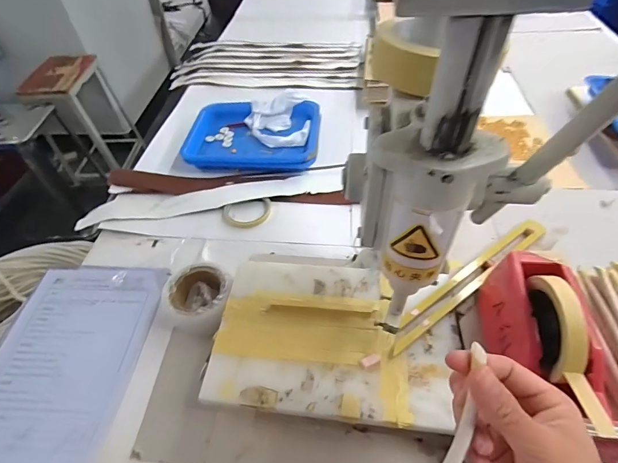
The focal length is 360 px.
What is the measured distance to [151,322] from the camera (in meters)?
0.523

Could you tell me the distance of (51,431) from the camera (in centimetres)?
42.1

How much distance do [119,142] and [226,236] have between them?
1.484 meters

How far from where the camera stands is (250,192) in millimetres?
689

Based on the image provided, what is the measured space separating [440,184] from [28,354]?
0.583 metres

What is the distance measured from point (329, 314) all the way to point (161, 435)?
25.0cm

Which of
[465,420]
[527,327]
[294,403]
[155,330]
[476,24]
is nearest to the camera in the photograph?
[476,24]

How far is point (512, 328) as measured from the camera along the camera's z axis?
1.214ft

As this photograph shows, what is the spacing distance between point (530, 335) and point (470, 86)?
0.263 meters

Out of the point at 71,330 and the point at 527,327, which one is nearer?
the point at 527,327

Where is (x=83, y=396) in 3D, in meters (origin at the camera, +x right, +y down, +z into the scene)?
(-0.293, 0.215, 0.452)

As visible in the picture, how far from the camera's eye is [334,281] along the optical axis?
1.626 feet

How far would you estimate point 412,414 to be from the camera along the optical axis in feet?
1.255

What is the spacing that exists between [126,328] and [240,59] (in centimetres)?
86.1

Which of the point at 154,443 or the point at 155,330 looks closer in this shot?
the point at 154,443

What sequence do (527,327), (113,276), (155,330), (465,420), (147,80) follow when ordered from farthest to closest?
1. (147,80)
2. (113,276)
3. (155,330)
4. (527,327)
5. (465,420)

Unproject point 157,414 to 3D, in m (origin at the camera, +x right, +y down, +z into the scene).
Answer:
(-0.190, 0.230, 0.437)

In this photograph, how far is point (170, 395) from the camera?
45.3 centimetres

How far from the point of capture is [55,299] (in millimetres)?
548

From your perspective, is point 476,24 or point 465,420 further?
point 465,420

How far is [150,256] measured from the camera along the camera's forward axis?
600 mm

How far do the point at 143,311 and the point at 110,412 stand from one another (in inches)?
5.66

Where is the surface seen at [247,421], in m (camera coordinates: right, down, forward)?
(-0.075, 0.232, 0.429)
